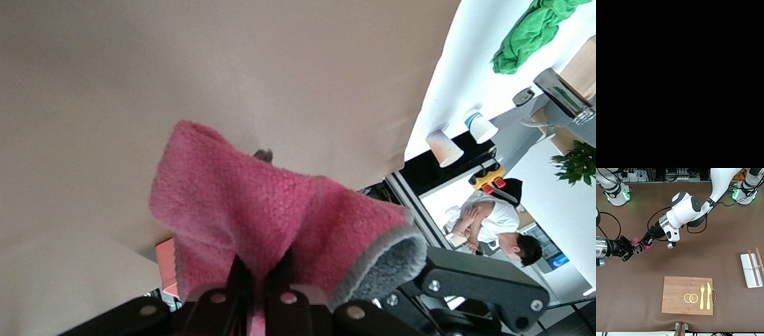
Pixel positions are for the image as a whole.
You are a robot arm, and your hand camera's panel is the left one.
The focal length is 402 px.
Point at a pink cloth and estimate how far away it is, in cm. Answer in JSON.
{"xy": [265, 215], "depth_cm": 13.7}
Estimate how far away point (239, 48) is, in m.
0.518
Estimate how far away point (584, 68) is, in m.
1.157
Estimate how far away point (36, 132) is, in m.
0.473
